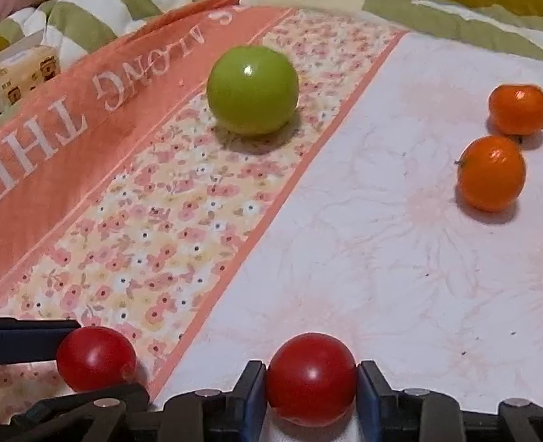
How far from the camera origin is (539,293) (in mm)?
182

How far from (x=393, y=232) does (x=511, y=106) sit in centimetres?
11.1

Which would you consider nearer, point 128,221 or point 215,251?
point 215,251

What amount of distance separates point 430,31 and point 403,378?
2.320ft

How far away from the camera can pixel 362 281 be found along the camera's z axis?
20.0cm

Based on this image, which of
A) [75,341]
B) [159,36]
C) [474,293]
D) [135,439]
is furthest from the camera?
[159,36]

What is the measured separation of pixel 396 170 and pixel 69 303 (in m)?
0.19

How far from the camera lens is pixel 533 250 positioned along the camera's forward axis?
0.650 ft

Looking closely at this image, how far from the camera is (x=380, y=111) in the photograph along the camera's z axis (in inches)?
11.15

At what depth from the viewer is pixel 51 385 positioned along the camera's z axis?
18.3 cm

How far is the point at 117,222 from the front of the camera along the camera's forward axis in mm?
244

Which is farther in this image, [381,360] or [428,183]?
[428,183]

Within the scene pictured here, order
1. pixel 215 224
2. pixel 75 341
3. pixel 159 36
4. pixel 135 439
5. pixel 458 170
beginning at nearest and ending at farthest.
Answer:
pixel 135 439
pixel 75 341
pixel 458 170
pixel 215 224
pixel 159 36

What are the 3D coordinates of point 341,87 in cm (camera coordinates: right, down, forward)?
(4.6, -9.2, 30.5)

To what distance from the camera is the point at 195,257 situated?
0.22 metres

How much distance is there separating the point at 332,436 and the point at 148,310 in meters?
0.10

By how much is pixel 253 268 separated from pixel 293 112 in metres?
0.10

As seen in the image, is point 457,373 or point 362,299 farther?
point 362,299

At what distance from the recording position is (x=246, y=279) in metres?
0.21

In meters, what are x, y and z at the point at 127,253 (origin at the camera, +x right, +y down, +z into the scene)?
(-0.074, 0.015, 0.229)

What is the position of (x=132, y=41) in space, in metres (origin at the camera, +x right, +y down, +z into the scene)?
(-0.104, -0.135, 0.317)

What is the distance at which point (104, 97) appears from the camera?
288mm

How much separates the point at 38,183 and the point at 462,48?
12.66 inches
